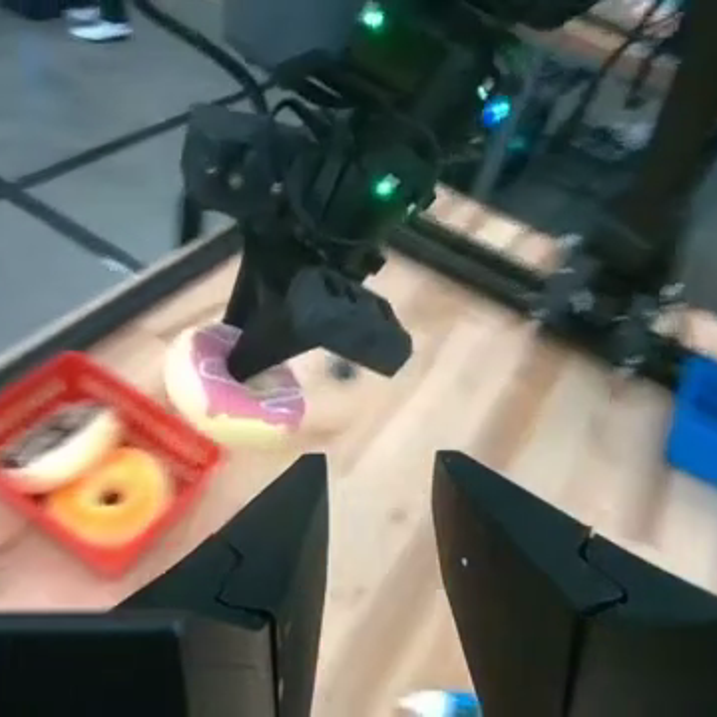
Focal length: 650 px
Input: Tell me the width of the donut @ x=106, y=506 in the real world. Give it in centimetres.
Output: I'd put it at 7 centimetres.
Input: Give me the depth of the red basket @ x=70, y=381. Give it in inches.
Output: Looks like 19 inches.
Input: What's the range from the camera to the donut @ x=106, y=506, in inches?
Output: The donut @ x=106, y=506 sits about 17 inches away.
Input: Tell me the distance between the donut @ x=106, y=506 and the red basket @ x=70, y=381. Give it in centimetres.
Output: roughly 11 centimetres
